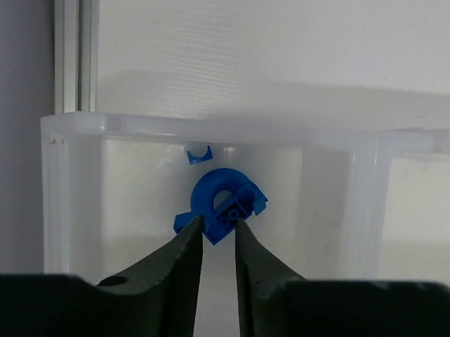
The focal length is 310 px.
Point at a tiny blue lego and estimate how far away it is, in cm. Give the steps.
Pixel: (245, 199)
Endpoints: (196, 185), (233, 229)
Apparent span = sqrt((233 - 196)**2 + (229 - 185)**2) = 57 px
Physical span ~ 3.9 cm
Distance = focal length * physical span / apparent span = 310 * 3.9 / 57 = 21.2 cm
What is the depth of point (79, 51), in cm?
21.5
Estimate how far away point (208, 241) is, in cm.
11.0
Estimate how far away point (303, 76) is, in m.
0.218
